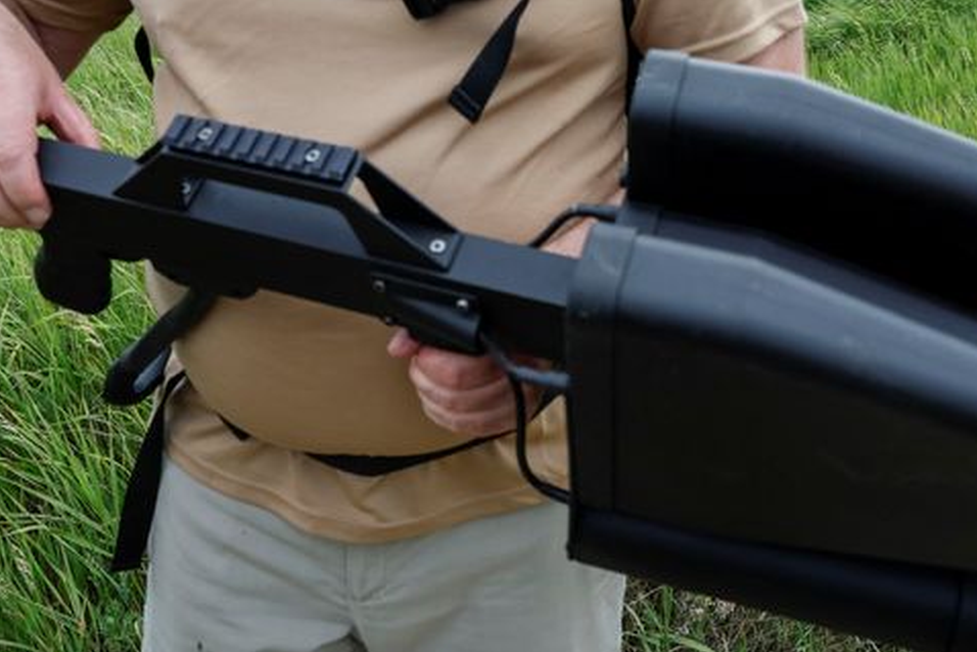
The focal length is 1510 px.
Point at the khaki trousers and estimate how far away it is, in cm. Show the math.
Pixel: (366, 620)
Endpoints: (146, 608), (616, 632)
Size in the image = sqrt((616 - 146)^2 + (632 - 608)^2) = 471 px
Real size: about 44.3 cm
Distance = focal length * real size / size in the image = 1510 * 44.3 / 471 = 142.0 cm
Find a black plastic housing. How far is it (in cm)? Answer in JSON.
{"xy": [910, 354], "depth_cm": 78.9}
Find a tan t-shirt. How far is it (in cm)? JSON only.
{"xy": [381, 62], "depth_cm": 123.1}
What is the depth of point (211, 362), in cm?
130.7
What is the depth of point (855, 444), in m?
0.815
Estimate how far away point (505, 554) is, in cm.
136.5
